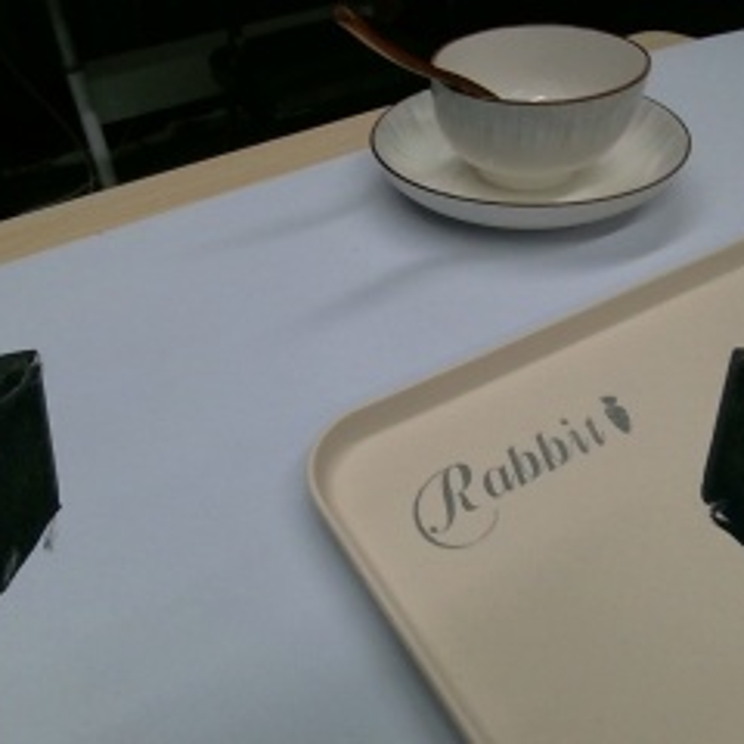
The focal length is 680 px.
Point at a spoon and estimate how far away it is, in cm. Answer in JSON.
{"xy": [429, 72], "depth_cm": 32.9}
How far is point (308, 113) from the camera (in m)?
1.17
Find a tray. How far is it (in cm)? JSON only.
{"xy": [593, 621], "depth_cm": 20.5}
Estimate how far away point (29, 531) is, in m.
0.09
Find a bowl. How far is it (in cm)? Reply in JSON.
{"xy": [565, 72], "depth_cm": 40.0}
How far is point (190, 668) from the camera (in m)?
0.21
